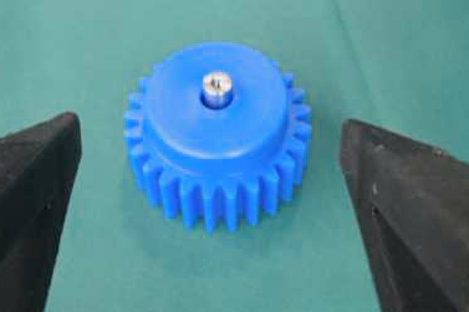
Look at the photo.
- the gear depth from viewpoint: 0.322 m
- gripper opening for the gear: 0.077 m
